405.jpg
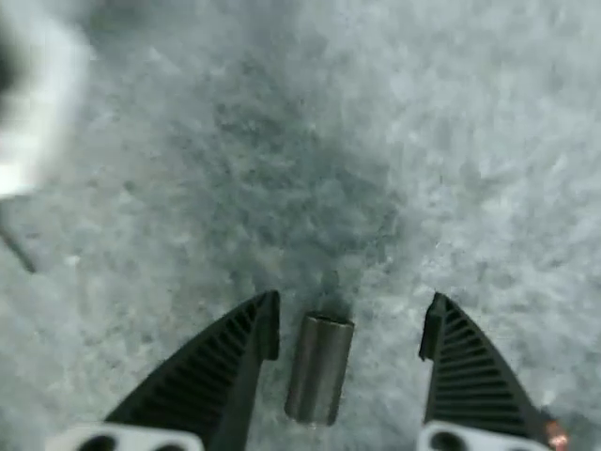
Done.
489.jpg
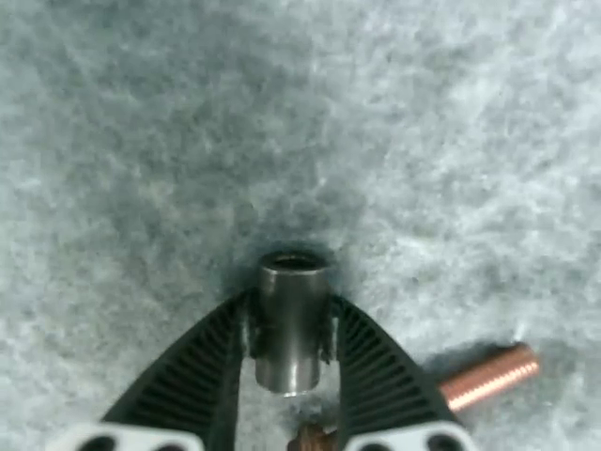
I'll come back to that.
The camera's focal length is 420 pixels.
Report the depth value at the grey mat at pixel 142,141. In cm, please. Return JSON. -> {"result_cm": 11.1}
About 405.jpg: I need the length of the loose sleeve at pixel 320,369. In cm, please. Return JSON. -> {"result_cm": 3.5}
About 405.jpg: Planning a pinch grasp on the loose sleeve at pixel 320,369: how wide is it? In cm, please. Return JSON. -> {"result_cm": 1.8}
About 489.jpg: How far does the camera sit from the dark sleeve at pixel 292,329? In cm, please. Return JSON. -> {"result_cm": 10.8}
